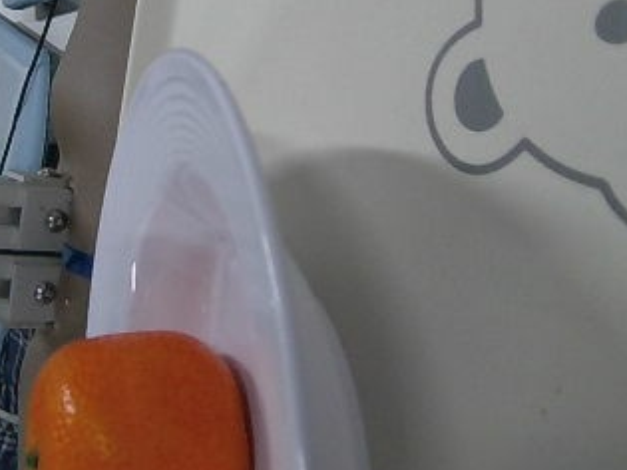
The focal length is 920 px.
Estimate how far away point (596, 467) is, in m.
0.172
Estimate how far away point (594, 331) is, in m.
0.176
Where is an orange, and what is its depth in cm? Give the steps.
Pixel: (138, 453)
Edge pixels: (28, 457), (253, 457)
Size in the image = 253 - 28 = 225 px
Real size ≈ 4.9 cm
Depth = focal length * real size / size in the image = 920 * 4.9 / 225 = 20.0 cm
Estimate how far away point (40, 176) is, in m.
0.417
